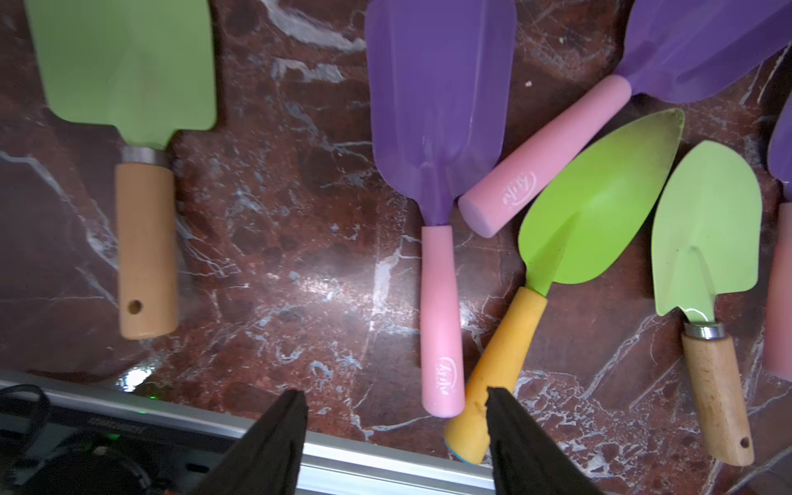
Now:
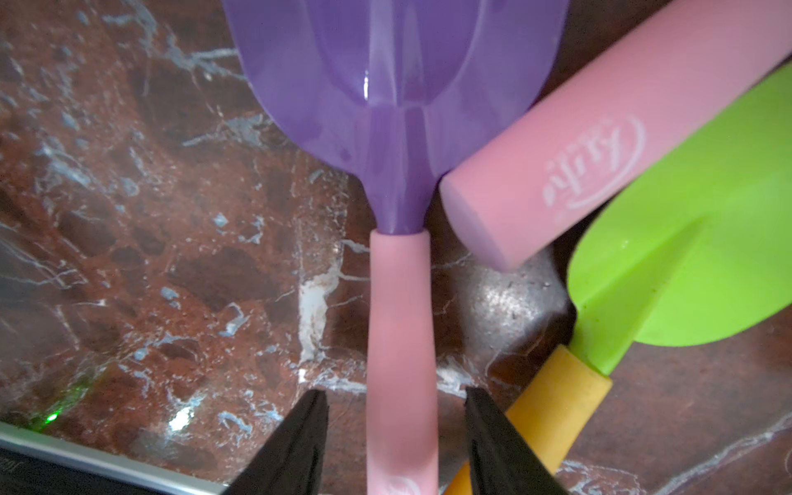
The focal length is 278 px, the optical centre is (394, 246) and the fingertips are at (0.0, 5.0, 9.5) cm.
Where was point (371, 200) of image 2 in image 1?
[422, 211]
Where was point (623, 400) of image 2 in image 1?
[558, 322]
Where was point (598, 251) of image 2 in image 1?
[530, 230]
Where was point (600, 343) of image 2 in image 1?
[538, 280]
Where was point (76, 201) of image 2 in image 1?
[248, 220]
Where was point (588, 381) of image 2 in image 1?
[535, 298]
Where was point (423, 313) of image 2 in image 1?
[451, 269]
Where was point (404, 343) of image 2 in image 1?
[444, 282]
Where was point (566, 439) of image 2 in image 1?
[527, 334]
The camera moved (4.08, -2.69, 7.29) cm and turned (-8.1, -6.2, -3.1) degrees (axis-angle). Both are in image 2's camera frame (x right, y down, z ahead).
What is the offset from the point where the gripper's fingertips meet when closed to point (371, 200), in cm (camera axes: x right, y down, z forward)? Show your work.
Same point in image 1: (422, 211)
Lens distortion: small
With the camera's turn undone = (422, 211) rotated by (8.1, 6.2, 3.1) degrees = (457, 172)
Shift in x = 457 − 371 = 86 px
Pixels from centre = 457 − 394 = 63 px
Depth = (focal length × move right − pixels from centre × move ahead) ÷ shift = (278 × 4.08 − 63 × 7.29) ÷ 86 = (1134.24 − 459.27) ÷ 86 = 674.97 ÷ 86 = 7.8 cm
Right of the camera = (x − centre x) × depth ÷ focal length = (371 − 394) × 7.8 ÷ 278 = -0.6 cm
Down from the camera = (y − centre y) × depth ÷ focal length = (200 − 246) × 7.8 ÷ 278 = -1.3 cm
From the fingertips = (right, down, depth) − fingertips = (-0.6, -1.3, 7.8) − (0.0, 5.0, 9.5) = (-0.6, -6.3, -1.7) cm
Between the fingers? no
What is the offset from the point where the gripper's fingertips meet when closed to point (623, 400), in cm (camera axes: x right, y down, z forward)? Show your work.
Same point in image 1: (558, 322)
Lens distortion: small
With the camera's turn undone = (558, 322) rotated by (8.1, 6.2, 3.1) degrees = (592, 295)
Shift in y = 295 − 400 = -105 px
Pixels from centre = 295 − 246 = 49 px
Depth = (focal length × move down − pixels from centre × move ahead) ÷ shift = (278 × (-2.69) − 49 × 7.29) ÷ (-105) = (-747.82 − 357.21) ÷ (-105) = -1105.03 ÷ (-105) = 10.5 cm
Right of the camera ≈ 8.7 cm
Down from the camera ≈ 5.5 cm
From the fingertips = (right, down, depth) − fingertips = (8.7, 5.5, 10.5) − (0.0, 5.0, 9.5) = (8.7, 0.5, 1.0) cm
Between the fingers? no
